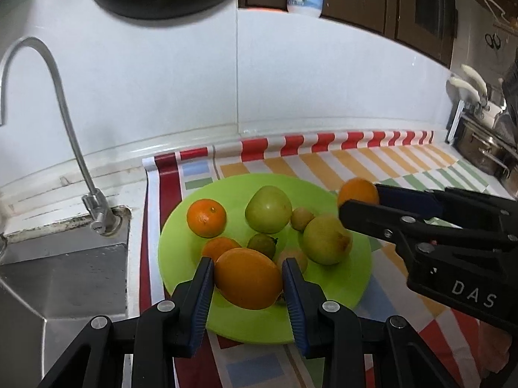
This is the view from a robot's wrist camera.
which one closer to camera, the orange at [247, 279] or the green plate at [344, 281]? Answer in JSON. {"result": "orange"}
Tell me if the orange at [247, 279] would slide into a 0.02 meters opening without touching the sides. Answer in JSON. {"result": false}
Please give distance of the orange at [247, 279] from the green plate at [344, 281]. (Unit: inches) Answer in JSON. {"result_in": 5.2}
